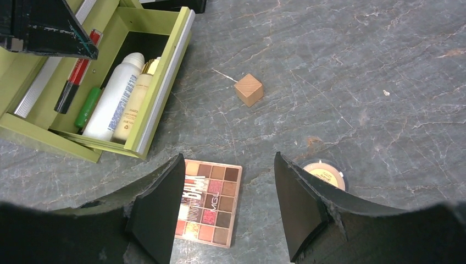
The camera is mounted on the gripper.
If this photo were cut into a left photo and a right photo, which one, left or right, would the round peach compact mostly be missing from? Left.
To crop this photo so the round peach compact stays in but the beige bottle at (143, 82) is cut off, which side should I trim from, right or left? Left.
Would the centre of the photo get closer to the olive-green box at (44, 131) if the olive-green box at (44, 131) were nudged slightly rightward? Yes.
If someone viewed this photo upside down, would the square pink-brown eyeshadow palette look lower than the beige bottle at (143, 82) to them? No.
